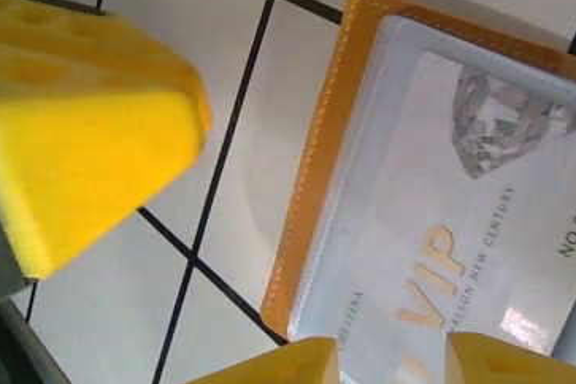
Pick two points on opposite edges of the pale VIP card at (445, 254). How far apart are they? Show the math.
Real span ~ 5.5 cm
Edges: (363, 220), (570, 306)
Span in pixels = sqrt((570 - 363)**2 + (306 - 220)**2) = 224 px
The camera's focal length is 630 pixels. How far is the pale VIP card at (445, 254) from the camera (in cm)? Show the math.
Depth = focal length * real span / span in pixels = 630 * 5.5 / 224 = 15.5 cm
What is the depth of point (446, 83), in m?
0.150
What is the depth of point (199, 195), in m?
0.222
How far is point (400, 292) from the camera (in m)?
0.157
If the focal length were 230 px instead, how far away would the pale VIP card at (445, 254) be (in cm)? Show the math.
Depth = focal length * real span / span in pixels = 230 * 5.5 / 224 = 5.6 cm
